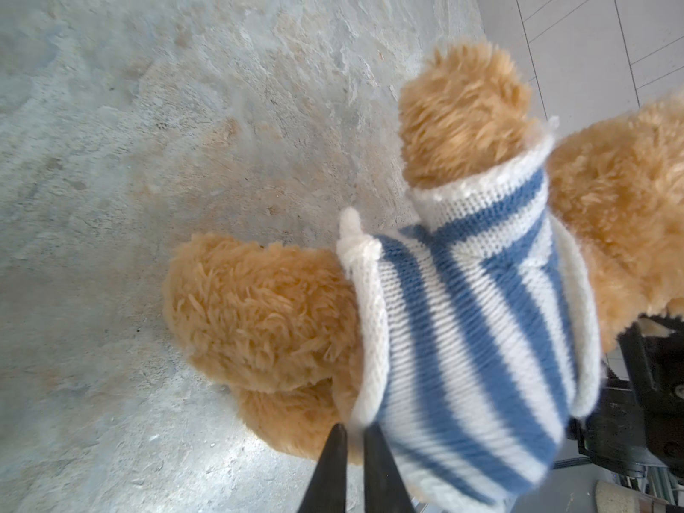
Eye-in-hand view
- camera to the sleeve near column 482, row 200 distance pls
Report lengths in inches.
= 3.2
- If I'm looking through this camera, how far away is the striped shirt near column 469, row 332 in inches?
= 3.4
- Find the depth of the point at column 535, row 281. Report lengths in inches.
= 3.5
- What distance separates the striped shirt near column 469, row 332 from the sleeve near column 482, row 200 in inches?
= 1.5
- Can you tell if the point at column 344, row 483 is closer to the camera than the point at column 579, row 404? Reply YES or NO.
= YES.
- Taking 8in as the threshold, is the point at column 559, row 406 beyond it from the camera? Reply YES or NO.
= NO.
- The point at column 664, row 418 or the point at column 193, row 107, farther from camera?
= point at column 193, row 107
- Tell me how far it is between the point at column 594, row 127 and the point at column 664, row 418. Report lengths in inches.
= 6.2
